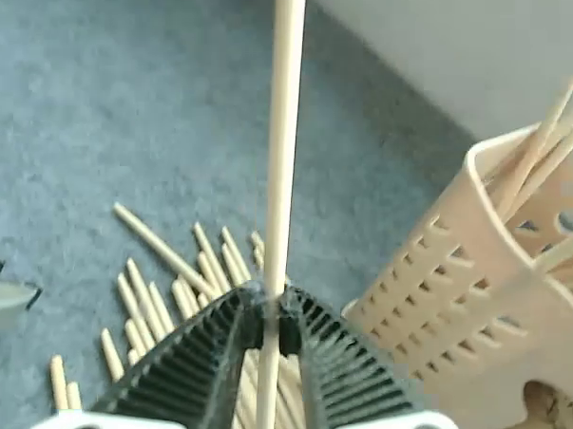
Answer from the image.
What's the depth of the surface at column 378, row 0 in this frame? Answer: 18.2 inches
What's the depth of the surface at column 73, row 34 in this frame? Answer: 15.3 inches
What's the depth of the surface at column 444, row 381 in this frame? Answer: 8.5 inches
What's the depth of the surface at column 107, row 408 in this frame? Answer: 3.1 inches
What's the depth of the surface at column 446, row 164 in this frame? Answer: 16.4 inches
